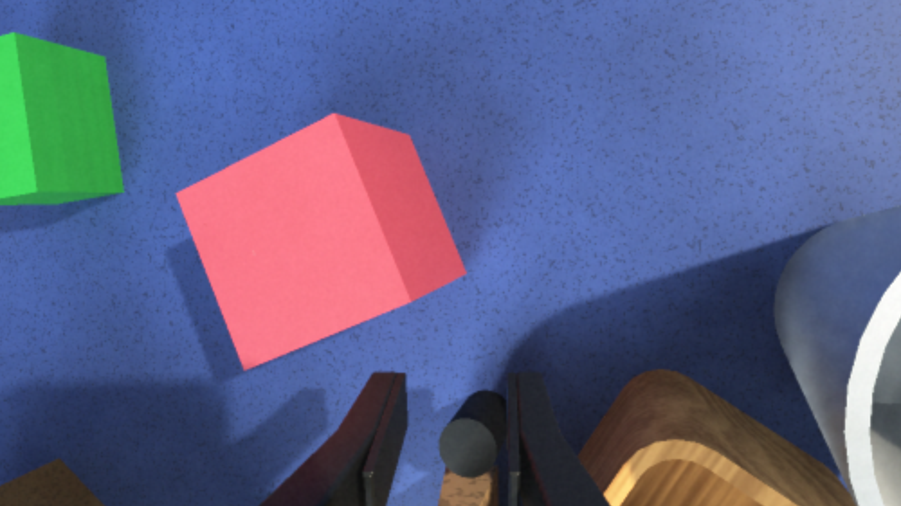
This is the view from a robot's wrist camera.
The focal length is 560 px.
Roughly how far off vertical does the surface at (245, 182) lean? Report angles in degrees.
90°
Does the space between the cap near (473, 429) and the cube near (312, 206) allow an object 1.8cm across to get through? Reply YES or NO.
YES
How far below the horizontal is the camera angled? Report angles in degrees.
72°
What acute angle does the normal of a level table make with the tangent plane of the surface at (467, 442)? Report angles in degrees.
90°
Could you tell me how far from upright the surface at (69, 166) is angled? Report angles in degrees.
0°
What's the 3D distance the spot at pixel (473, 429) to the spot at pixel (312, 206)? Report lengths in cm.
7.1cm
